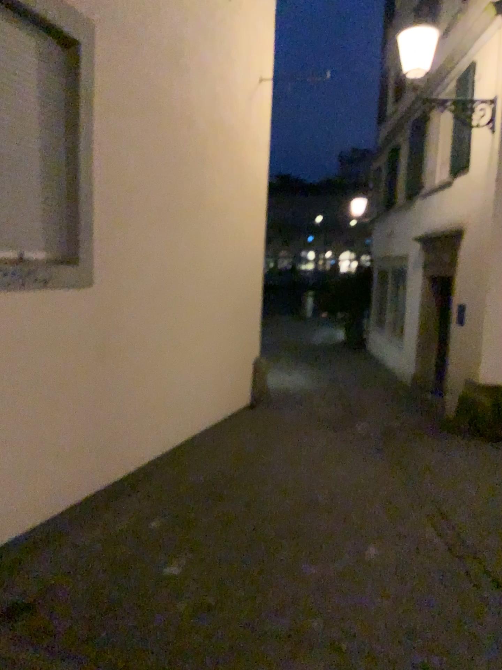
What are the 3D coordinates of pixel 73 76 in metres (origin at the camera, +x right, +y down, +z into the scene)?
(-1.03, -1.46, 3.26)

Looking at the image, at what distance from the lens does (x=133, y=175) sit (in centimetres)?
400

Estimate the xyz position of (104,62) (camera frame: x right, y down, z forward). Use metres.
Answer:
(-0.91, -1.65, 3.50)

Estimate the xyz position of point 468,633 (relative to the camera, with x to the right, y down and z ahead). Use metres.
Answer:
(0.98, 1.38, 2.53)

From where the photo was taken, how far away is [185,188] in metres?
4.94

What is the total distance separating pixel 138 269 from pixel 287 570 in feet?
7.65

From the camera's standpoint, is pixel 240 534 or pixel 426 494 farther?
pixel 426 494

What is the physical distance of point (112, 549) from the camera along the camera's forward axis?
3.11 meters

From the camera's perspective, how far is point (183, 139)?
482 cm

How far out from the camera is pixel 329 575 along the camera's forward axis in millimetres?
2977

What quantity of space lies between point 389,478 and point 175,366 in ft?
6.94

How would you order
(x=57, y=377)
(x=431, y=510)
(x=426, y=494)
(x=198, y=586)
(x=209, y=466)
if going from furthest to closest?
1. (x=209, y=466)
2. (x=426, y=494)
3. (x=431, y=510)
4. (x=57, y=377)
5. (x=198, y=586)

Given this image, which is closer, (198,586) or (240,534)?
(198,586)

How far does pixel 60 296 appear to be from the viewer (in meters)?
3.23

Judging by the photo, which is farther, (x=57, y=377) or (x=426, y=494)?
(x=426, y=494)

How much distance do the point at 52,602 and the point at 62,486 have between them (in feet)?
3.01

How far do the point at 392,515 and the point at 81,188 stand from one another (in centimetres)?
303

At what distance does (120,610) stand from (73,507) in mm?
1224

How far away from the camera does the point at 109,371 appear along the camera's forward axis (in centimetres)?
387

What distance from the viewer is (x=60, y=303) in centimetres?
323

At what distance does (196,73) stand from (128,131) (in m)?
1.49

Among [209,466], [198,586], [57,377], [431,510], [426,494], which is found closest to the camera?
[198,586]

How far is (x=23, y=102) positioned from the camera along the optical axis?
2.94 metres
